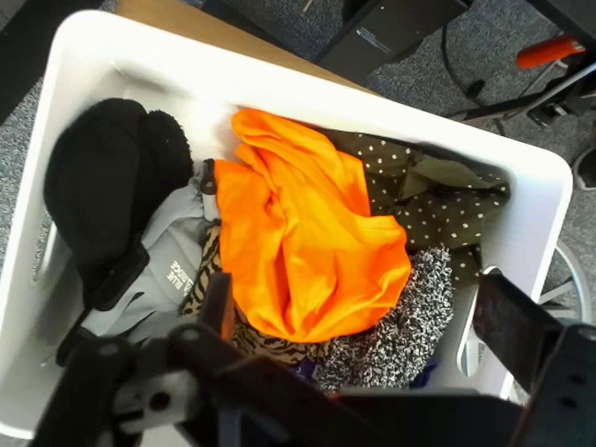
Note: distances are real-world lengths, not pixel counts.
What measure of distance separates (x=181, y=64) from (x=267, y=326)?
23.1cm

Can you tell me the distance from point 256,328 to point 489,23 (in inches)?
45.64

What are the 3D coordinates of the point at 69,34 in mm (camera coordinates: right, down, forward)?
(-144, -119, 280)

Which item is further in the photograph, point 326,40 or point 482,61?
point 482,61

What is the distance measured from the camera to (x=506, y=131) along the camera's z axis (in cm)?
128.3

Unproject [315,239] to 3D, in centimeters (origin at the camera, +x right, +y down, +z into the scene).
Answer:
(1.6, 1.4, 41.4)

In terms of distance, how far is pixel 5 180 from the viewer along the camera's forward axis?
1.026 meters

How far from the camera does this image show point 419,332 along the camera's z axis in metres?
0.404

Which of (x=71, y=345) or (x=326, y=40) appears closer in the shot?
(x=71, y=345)

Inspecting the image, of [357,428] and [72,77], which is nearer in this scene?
[357,428]

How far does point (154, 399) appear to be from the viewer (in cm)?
10.9

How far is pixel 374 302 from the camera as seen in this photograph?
41.7 centimetres

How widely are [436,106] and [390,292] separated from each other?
0.938 m

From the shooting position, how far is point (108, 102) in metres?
0.358

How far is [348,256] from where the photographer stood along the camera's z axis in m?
0.427

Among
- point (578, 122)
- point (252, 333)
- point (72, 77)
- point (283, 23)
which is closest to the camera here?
point (72, 77)

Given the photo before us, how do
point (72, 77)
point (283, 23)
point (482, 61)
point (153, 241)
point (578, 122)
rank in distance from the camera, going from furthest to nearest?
point (578, 122) → point (482, 61) → point (283, 23) → point (153, 241) → point (72, 77)

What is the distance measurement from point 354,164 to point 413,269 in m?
0.111

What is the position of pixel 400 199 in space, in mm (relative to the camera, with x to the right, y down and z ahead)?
(100, -23, 455)

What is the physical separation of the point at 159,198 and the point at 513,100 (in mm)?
365

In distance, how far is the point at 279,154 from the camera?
1.372 ft

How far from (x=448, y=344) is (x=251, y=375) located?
1.255 ft

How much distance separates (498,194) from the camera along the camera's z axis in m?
0.408
